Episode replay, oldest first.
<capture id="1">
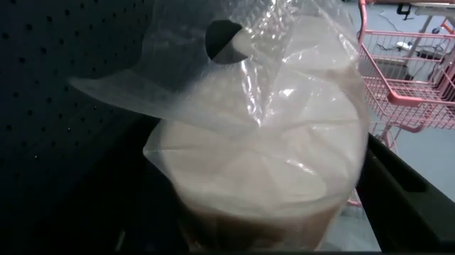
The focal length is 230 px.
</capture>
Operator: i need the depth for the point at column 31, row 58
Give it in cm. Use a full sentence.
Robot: Seen from the camera, the point at column 31, row 58 lies at a depth of 25.0 cm.
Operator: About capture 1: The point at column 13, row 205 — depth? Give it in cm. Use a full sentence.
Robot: The camera depth at the point at column 13, row 205 is 23.8 cm.
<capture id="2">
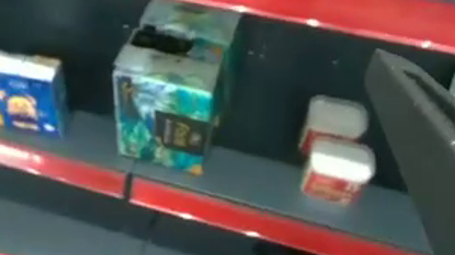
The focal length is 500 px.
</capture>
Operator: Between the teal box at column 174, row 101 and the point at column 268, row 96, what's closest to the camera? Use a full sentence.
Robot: From the camera's viewpoint, the closer of the teal box at column 174, row 101 and the point at column 268, row 96 is the teal box at column 174, row 101.
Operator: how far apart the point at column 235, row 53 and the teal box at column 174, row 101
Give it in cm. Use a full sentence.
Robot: A string stretched from the point at column 235, row 53 to the teal box at column 174, row 101 would measure 14.7 cm.
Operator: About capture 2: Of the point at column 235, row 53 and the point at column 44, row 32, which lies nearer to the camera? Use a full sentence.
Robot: The point at column 235, row 53 and the point at column 44, row 32 differ in depth, and the closer of them is the point at column 235, row 53.
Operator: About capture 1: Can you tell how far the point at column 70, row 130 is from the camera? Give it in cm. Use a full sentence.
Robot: The distance from the camera to the point at column 70, row 130 is 28.9 cm.
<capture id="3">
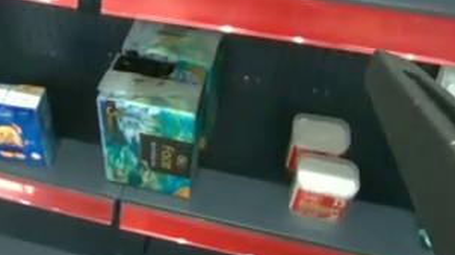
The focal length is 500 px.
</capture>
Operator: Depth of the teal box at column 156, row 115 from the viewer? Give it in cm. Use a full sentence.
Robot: Looking through the camera, the teal box at column 156, row 115 is about 63.3 cm away.
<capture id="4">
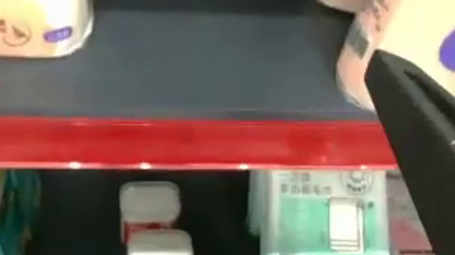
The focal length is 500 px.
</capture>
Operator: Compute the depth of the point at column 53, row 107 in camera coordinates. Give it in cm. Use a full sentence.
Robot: The point at column 53, row 107 lies at roughly 35.6 cm from the camera.
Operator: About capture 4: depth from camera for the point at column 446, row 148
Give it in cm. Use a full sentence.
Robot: The point at column 446, row 148 lies at roughly 10.4 cm from the camera.
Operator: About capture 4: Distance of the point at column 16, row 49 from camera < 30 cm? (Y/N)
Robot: N
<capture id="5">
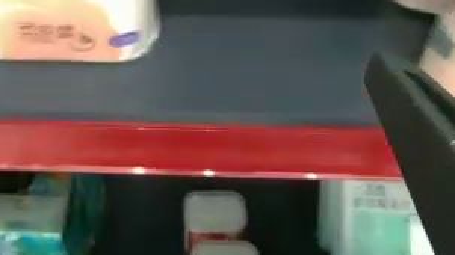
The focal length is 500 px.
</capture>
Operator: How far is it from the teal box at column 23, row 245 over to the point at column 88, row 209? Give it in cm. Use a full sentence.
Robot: The real-world distance between the teal box at column 23, row 245 and the point at column 88, row 209 is approximately 12.4 cm.
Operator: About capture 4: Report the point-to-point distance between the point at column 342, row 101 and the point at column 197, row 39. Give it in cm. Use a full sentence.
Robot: Taking depth into account, the point at column 342, row 101 and the point at column 197, row 39 are 13.3 cm apart.
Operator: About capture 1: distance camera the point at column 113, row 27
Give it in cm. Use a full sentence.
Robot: The z-distance from the camera to the point at column 113, row 27 is 33.1 cm.
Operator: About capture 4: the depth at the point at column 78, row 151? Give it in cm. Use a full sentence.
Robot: The camera sees the point at column 78, row 151 at a depth of 36.7 cm.
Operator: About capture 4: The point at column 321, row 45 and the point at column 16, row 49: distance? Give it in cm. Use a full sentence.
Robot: Measured in 3D, the distance from the point at column 321, row 45 to the point at column 16, row 49 is 27.2 cm.
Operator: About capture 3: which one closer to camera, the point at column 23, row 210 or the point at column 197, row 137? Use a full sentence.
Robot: Of the point at column 23, row 210 and the point at column 197, row 137, the shallower in depth is the point at column 197, row 137.
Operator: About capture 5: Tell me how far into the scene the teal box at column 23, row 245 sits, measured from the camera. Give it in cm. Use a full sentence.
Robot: The teal box at column 23, row 245 appears at a camera distance of 52.6 cm.
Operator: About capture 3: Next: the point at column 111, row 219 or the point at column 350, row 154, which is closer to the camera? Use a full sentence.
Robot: Of the point at column 350, row 154 and the point at column 111, row 219, the one nearer the lens is the point at column 111, row 219.
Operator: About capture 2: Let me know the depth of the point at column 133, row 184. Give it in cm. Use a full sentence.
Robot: Relative to the camera, the point at column 133, row 184 sits at a depth of 73.8 cm.
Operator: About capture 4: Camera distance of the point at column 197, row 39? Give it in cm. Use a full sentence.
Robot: Along the camera's viewing axis, the point at column 197, row 39 is 44.4 cm out.
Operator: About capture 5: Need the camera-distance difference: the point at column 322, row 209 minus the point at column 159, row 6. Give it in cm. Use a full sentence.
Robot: The offset in depth of the point at column 322, row 209 relative to the point at column 159, row 6 is 29.0 cm.
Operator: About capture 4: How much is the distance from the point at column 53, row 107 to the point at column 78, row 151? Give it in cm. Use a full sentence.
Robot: The segment joining the point at column 53, row 107 and the point at column 78, row 151 has a length of 3.8 cm.
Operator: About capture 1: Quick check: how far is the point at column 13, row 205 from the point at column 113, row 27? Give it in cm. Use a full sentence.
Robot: A straight line from the point at column 13, row 205 to the point at column 113, row 27 would be 25.1 cm long.
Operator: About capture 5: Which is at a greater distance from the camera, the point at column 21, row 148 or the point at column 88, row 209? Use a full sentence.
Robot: In terms of distance to the camera, between the point at column 21, row 148 and the point at column 88, row 209 the larger belongs to the point at column 88, row 209.
